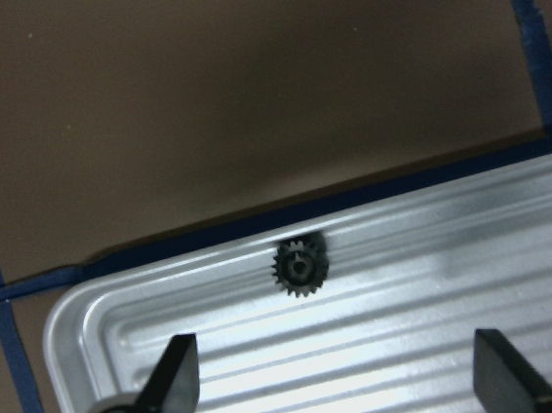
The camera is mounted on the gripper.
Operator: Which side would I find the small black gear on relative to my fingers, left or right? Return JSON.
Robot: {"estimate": "left"}
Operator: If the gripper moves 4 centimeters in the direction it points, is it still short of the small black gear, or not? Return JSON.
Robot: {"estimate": false}
